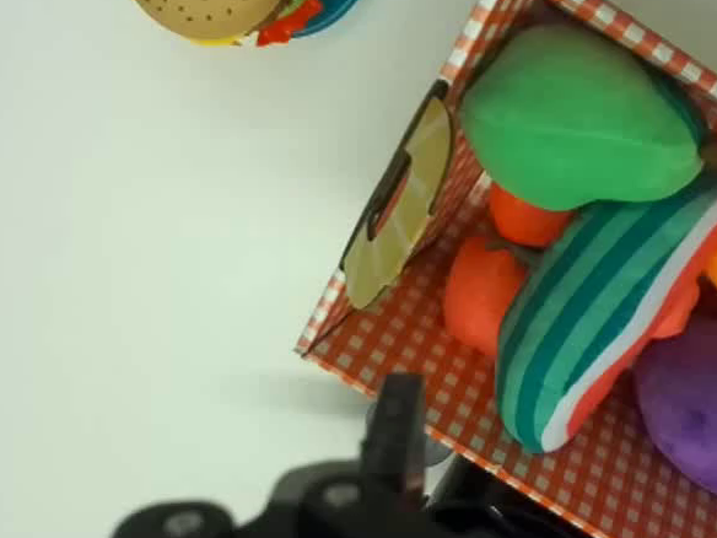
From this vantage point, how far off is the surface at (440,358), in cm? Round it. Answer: I'd say 39 cm.
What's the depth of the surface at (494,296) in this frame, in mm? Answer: 367 mm or so.
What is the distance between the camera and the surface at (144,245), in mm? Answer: It's about 492 mm away.
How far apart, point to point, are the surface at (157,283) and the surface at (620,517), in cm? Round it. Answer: Looks like 27 cm.
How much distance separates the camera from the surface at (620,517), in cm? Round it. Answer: I'd say 37 cm.
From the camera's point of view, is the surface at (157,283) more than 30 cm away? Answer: Yes.
